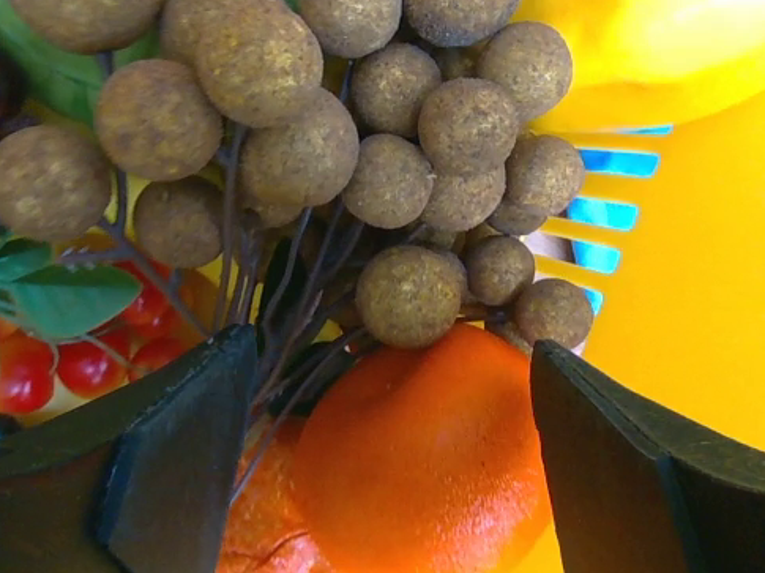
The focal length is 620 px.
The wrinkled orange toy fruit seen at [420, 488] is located 3.4 centimetres from the end effector's fingertips.
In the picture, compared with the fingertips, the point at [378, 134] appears higher.
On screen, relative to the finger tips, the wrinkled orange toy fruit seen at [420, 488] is lower.
